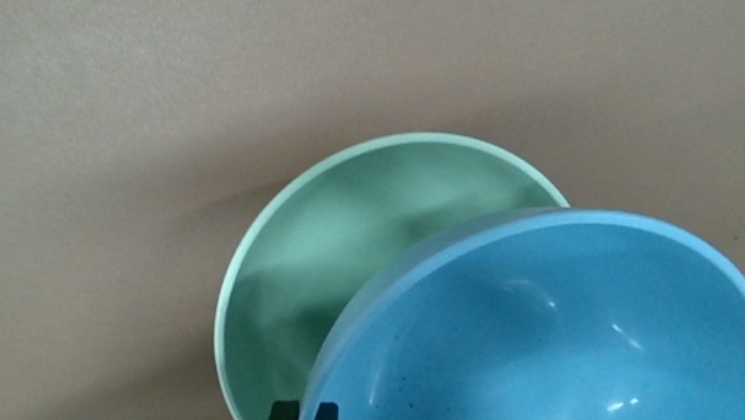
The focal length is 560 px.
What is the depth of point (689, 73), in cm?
24.2
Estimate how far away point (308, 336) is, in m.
0.223
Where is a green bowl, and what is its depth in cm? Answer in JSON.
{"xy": [320, 262], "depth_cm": 21.6}
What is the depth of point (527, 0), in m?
0.223
